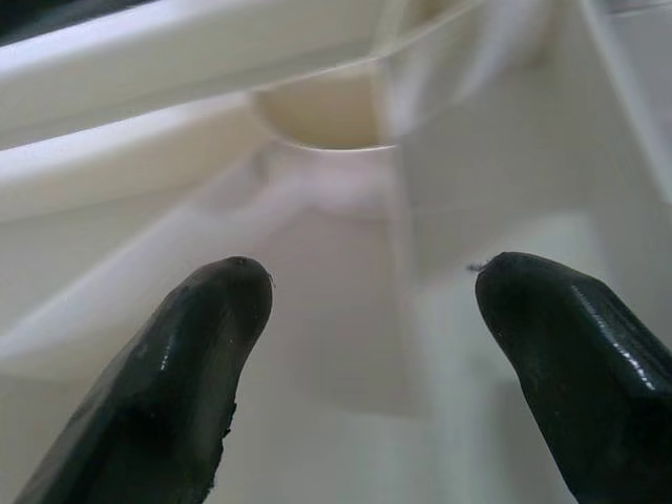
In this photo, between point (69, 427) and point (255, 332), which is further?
point (255, 332)

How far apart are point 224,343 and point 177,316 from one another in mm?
10

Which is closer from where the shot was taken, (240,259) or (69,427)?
(69,427)

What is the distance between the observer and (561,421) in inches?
2.83

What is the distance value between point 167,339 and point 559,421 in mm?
66

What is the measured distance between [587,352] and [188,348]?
6.0 centimetres

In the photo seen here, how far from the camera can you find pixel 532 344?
80mm

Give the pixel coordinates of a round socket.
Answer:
(326, 104)

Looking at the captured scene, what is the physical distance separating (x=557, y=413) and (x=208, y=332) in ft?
0.20

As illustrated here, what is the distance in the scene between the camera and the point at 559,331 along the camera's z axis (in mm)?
71

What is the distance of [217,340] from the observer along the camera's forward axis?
0.07m

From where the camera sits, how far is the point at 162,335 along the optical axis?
6.4cm

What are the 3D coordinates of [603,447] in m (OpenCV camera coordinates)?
(0.039, 0.029, 0.062)

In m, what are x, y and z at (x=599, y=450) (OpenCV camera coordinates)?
(0.039, 0.030, 0.063)

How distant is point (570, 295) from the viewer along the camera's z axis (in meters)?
0.07

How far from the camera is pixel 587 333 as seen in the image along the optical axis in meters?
0.06

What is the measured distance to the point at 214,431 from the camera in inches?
2.78
